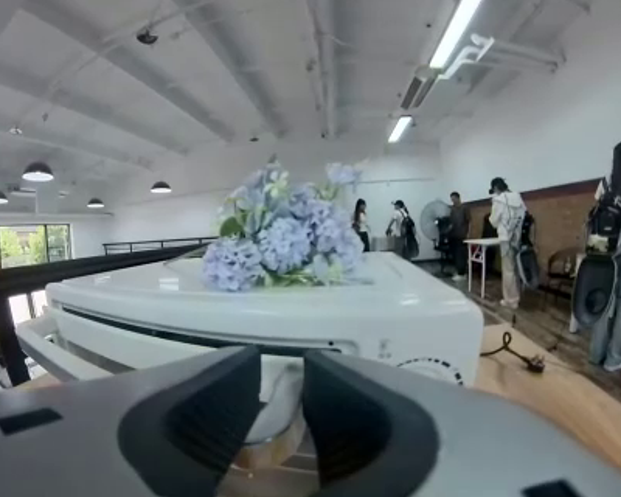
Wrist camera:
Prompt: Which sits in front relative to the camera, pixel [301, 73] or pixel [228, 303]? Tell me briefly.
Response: Of pixel [301, 73] and pixel [228, 303], nearest the camera position is pixel [228, 303].

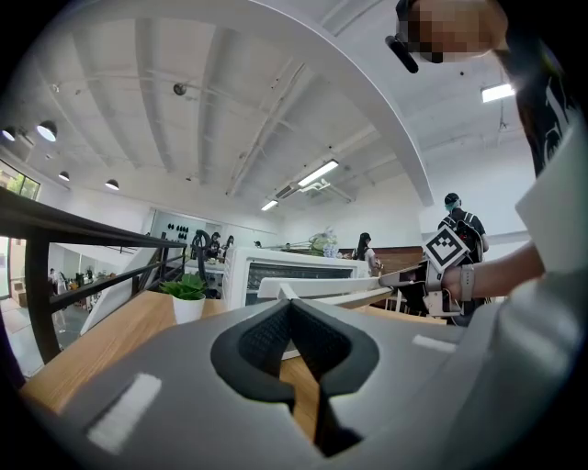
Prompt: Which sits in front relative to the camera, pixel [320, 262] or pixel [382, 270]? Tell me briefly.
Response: Of pixel [320, 262] and pixel [382, 270], nearest the camera position is pixel [320, 262].

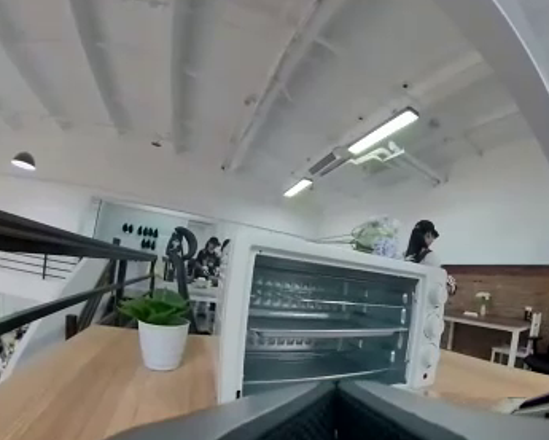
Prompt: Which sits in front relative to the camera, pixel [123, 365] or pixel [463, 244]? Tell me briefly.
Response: Of pixel [123, 365] and pixel [463, 244], nearest the camera position is pixel [123, 365].

